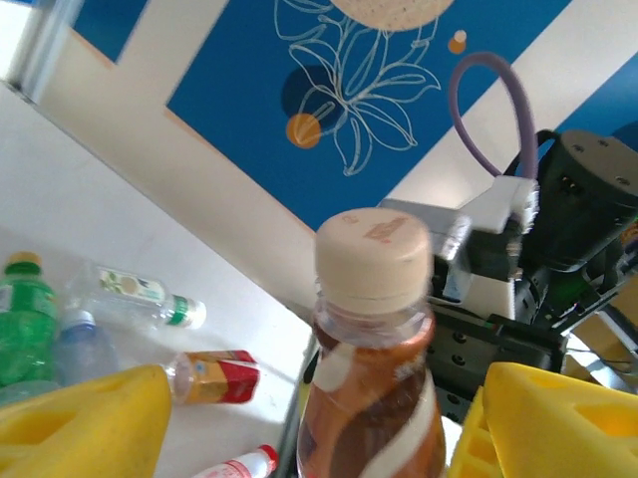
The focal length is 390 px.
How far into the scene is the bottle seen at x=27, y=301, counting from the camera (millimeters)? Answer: 360
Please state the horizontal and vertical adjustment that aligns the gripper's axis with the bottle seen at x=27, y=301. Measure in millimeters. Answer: left by 275; down by 137
